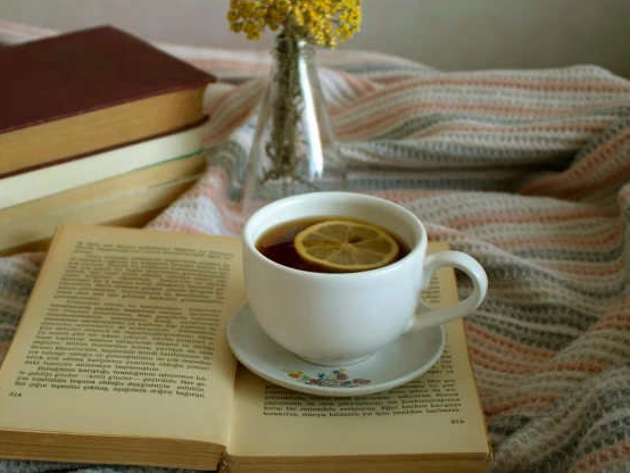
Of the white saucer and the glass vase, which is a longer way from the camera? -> The glass vase
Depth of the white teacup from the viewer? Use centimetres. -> Around 72.4 cm
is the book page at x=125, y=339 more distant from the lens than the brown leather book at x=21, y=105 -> No
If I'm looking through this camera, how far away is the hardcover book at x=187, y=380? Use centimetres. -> Around 75.5 cm
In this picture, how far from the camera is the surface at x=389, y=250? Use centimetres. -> Around 75.8 cm
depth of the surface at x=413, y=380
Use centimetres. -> Around 75.3 cm
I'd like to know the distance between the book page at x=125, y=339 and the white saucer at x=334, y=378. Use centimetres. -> Around 11.8 cm
